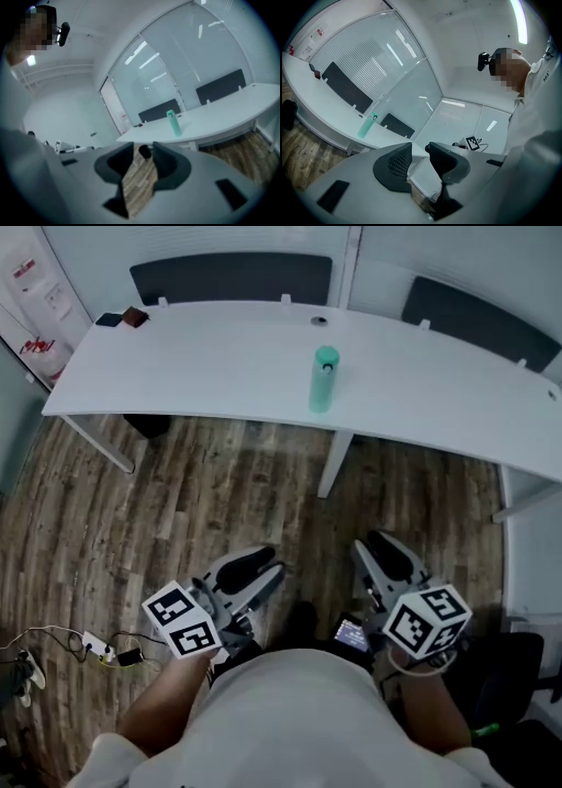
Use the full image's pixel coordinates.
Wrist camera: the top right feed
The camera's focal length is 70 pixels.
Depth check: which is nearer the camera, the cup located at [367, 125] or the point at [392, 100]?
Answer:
The cup located at [367, 125].
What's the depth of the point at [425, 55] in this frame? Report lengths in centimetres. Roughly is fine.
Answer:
Roughly 120 centimetres from the viewpoint.
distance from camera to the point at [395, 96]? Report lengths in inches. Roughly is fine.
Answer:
42 inches, roughly.
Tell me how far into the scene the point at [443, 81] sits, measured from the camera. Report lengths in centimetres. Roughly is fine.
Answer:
Somewhere near 185 centimetres.
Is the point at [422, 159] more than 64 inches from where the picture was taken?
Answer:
No.
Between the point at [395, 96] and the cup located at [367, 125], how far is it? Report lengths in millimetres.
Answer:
I'd say 752 millimetres.
